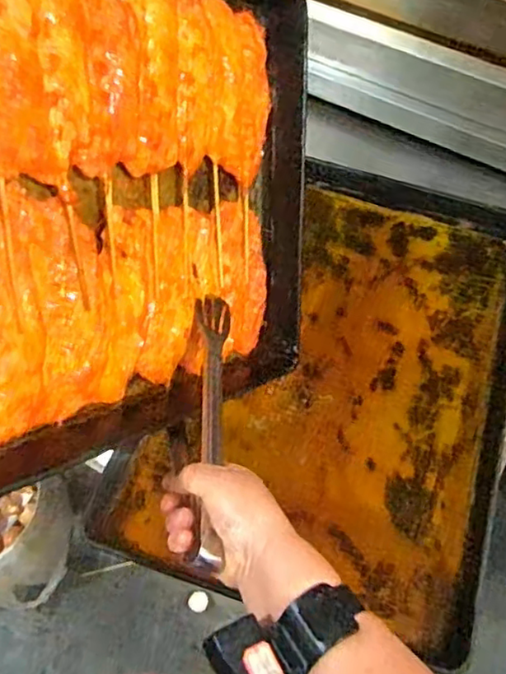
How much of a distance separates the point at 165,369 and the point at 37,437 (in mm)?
141

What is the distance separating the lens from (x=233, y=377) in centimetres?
71.0

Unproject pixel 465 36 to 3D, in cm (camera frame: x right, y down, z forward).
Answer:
(33.1, -46.9, 97.5)

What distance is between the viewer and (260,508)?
17.57 inches

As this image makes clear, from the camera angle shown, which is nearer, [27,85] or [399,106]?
[27,85]

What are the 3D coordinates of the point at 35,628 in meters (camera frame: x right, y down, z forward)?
(-0.453, 0.609, 1.301)

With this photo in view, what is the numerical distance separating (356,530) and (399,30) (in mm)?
793

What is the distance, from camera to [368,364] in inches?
31.04

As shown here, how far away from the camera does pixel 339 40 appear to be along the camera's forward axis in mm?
1056

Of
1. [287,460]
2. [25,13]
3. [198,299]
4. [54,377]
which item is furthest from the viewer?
[287,460]

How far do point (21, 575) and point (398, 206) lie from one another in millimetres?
1069

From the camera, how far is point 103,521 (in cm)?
66.7

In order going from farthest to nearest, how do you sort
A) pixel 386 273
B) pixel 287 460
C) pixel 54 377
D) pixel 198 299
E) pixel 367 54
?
pixel 367 54 → pixel 386 273 → pixel 287 460 → pixel 198 299 → pixel 54 377

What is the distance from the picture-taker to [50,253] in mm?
463

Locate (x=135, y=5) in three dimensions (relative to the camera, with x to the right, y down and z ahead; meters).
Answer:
(-0.093, -0.263, 0.498)

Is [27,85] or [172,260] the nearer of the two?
[27,85]

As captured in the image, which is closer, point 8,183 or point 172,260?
point 8,183

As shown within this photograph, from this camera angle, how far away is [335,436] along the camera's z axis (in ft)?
2.45

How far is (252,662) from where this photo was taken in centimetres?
37.3

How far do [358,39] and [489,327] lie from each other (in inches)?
21.78

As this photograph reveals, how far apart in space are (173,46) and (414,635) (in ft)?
2.00

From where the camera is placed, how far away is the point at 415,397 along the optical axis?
76.4 cm

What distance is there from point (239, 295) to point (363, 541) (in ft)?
0.99
